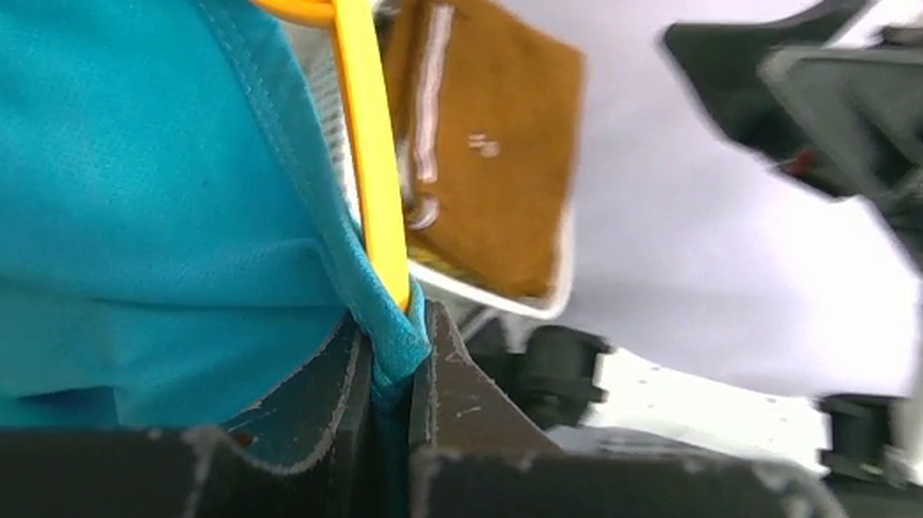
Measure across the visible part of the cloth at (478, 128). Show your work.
Real size ≈ 23.9 cm
Opposite edges: (458, 270), (496, 4)
Size in pixels = √((496 - 458)² + (270 - 4)²) = 269 px
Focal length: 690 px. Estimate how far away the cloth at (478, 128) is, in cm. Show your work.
Depth = focal length · real size / size in pixels = 690 · 23.9 / 269 = 61.3 cm
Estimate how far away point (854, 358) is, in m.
0.755
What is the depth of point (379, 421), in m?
0.087
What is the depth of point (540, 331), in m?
0.627
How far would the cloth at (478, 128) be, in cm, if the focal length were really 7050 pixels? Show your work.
Depth = focal length · real size / size in pixels = 7050 · 23.9 / 269 = 626.4 cm
